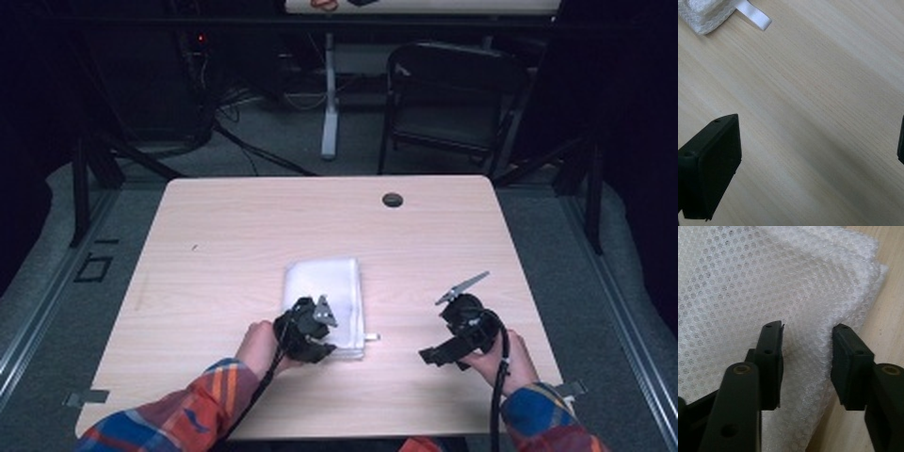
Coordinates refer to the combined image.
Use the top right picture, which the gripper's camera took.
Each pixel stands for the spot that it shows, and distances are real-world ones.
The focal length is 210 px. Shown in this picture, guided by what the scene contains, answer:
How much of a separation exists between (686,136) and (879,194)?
5.91 inches

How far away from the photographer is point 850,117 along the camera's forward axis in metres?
0.143

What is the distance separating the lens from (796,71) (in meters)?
0.154

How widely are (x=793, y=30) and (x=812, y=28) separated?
0.015 metres

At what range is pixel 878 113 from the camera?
0.139 metres

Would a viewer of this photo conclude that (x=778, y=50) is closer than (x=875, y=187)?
No

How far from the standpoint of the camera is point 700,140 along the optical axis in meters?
0.074

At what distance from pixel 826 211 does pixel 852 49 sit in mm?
116

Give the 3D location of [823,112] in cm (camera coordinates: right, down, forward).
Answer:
(2.4, 0.0, 14.7)

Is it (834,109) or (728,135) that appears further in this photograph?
(834,109)

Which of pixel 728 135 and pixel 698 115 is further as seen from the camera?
pixel 698 115

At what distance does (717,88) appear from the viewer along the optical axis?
16.5 cm

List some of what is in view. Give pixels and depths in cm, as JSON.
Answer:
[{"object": "white tag", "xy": [754, 15], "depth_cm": 16.5}]

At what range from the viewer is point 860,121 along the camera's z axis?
0.141 metres

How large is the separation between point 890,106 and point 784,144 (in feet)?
0.259

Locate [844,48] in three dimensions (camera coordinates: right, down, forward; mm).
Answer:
(39, -47, 148)

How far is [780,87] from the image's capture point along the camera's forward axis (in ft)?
0.508

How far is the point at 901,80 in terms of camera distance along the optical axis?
138 mm
